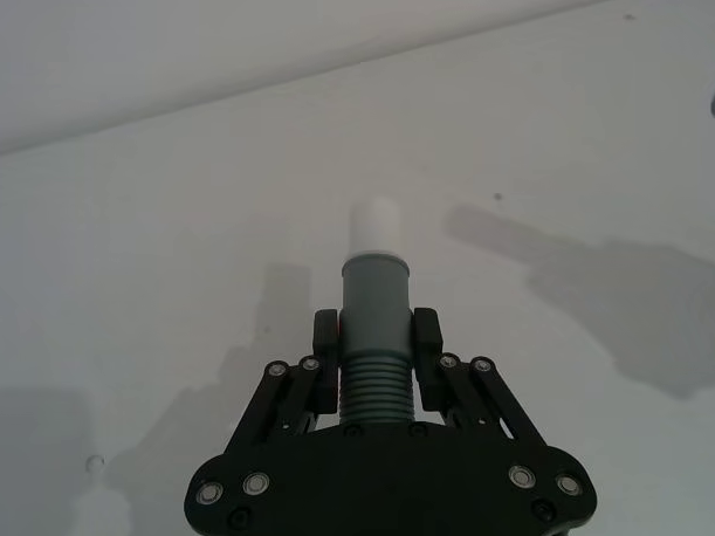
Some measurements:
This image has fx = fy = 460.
Hey, which is nearer the camera, pixel x=252, y=337 or the tapered cuff near x=375, y=295?
(1) the tapered cuff near x=375, y=295
(2) pixel x=252, y=337
(1) the tapered cuff near x=375, y=295
Looking at this photo, what's the depth of pixel x=363, y=34?
(1) 850 millimeters
(2) 406 millimeters
(2) 406 millimeters
Distance of pixel x=266, y=306 from the lens?
(1) 380 millimeters
(2) 255 millimeters
(3) 171 millimeters
(4) 115 millimeters
(2) 255 millimeters
how far is it the tapered cuff near x=375, y=295 to pixel x=266, y=306
(1) 226 millimeters
(2) 104 millimeters
(2) 104 millimeters
What's the camera's distance to pixel x=42, y=530?
(1) 113 millimeters
(2) 65 millimeters
(3) 199 millimeters
(3) 199 millimeters
Which is nearer to us in this shot, pixel x=60, y=354 or pixel x=653, y=531?
(1) pixel x=60, y=354
(2) pixel x=653, y=531
(2) pixel x=653, y=531
Using depth, how far is pixel x=252, y=337 from pixel x=535, y=341?
(1) 254 millimeters
(2) 147 millimeters
(3) 49 millimeters
(4) 84 millimeters
(2) 147 millimeters
How far apart, point to point, are pixel x=653, y=531 and pixel x=60, y=354?
(1) 478 millimeters
(2) 777 millimeters
(3) 293 millimeters
(3) 293 millimeters
